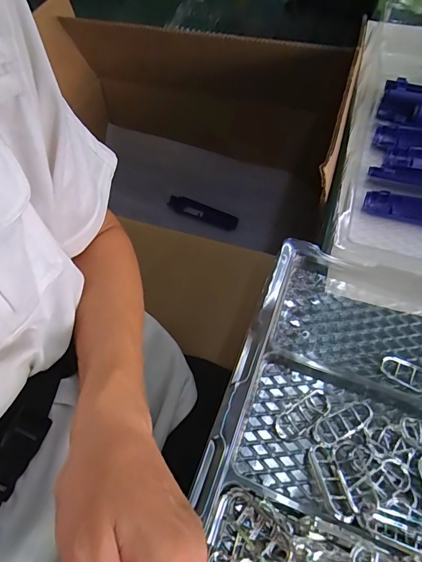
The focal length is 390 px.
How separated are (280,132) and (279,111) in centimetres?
5.9

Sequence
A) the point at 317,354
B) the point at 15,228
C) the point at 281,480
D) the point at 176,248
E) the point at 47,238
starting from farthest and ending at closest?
the point at 176,248, the point at 317,354, the point at 281,480, the point at 47,238, the point at 15,228

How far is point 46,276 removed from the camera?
0.299 m

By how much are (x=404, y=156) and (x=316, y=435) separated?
33.9 centimetres

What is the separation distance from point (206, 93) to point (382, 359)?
2.212 feet

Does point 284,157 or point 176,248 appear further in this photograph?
point 284,157

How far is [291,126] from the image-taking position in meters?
0.783

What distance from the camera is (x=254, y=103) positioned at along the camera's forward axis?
777mm

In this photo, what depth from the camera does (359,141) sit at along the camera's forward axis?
0.492 metres

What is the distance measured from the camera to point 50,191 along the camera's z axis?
27.6cm

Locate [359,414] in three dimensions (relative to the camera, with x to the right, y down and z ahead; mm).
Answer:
(122, 109, 338)

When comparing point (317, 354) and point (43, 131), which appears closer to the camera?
point (43, 131)

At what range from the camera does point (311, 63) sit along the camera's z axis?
595 millimetres

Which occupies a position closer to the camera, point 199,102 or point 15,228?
point 15,228

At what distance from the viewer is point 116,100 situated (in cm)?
92.9

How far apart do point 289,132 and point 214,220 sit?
0.244 meters

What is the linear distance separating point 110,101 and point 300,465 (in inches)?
35.70

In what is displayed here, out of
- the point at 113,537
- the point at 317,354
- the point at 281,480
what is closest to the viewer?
the point at 113,537

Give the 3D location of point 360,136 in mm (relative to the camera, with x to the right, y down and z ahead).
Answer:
(192, -187, 497)

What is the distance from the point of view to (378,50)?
61.6cm

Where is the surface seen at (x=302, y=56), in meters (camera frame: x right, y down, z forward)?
(0.141, -0.350, 0.589)

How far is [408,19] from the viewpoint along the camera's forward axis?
648 mm

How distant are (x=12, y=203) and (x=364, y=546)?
32.0 cm
